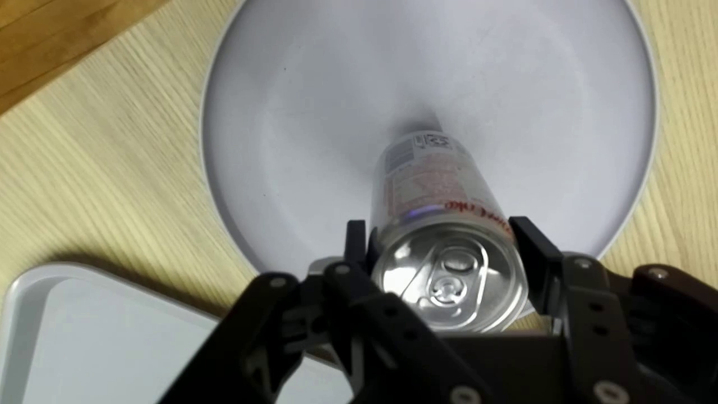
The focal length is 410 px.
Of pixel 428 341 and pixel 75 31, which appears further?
pixel 75 31

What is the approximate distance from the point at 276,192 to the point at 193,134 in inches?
2.44

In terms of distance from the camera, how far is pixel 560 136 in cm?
24.5

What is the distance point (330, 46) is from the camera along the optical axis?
23.3cm

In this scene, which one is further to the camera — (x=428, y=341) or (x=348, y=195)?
(x=348, y=195)

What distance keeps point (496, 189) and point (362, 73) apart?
11.1 centimetres

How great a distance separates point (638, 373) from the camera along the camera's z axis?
0.08 m

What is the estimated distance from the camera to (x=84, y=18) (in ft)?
3.11

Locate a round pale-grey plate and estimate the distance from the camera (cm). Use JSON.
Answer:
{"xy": [309, 141], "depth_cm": 25.4}

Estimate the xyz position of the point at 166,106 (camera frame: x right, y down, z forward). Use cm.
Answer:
(-11.9, -5.9, 25.1)

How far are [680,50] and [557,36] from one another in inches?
2.66

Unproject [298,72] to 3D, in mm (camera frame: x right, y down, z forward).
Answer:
(-37, -76, 239)

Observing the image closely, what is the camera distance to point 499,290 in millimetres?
139

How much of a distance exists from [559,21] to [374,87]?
0.345 feet

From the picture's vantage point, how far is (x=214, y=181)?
0.26 meters

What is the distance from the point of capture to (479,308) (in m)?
0.14

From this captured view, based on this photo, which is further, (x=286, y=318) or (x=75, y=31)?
(x=75, y=31)

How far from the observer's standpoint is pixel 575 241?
0.27m
